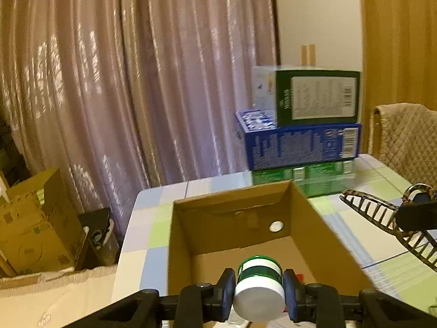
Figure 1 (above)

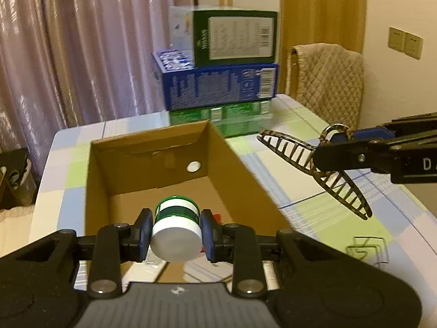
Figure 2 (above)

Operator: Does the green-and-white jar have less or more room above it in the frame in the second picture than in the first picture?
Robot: less
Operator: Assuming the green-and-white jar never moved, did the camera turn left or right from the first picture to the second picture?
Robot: right
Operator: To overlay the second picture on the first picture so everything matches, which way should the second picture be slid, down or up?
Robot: down
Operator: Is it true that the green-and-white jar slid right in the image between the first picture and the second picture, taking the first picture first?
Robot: no
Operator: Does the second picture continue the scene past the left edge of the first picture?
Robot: no
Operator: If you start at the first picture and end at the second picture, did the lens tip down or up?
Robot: down
